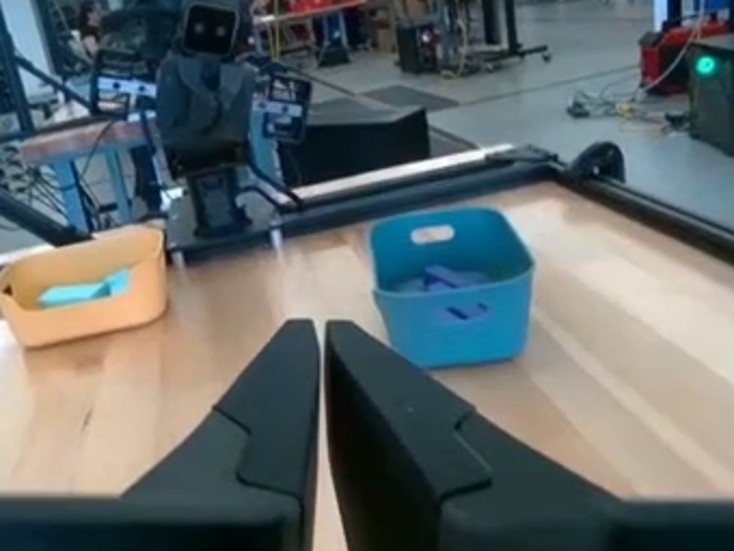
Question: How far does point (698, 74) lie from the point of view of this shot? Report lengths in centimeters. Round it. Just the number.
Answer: 378

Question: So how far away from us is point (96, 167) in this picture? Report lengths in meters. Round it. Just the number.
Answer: 1.93

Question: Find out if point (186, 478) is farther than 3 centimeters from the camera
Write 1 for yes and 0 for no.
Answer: 1

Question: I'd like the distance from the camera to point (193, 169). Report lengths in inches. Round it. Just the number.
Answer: 29

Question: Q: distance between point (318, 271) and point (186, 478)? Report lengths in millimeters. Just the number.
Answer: 606

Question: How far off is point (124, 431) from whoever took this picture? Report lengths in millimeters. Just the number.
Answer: 448

